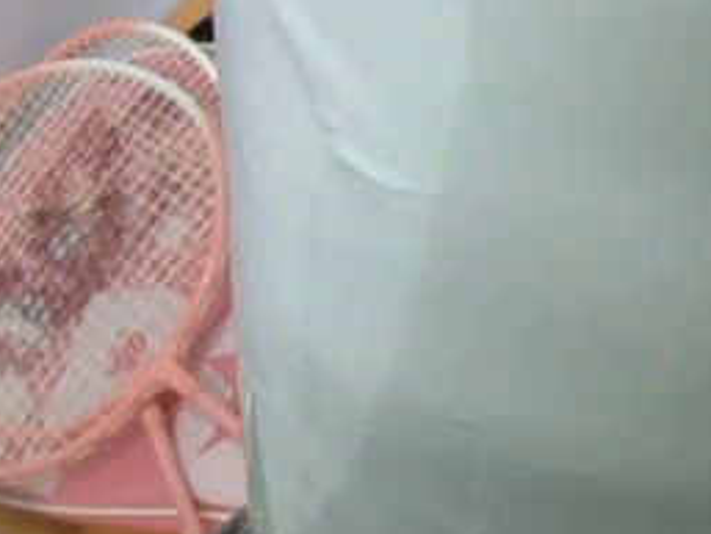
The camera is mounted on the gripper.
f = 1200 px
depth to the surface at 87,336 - 570 mm
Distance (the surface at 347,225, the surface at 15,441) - 516 mm
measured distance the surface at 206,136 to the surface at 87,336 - 105 mm
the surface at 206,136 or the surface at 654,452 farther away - the surface at 206,136
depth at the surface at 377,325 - 75 mm
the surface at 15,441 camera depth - 561 mm
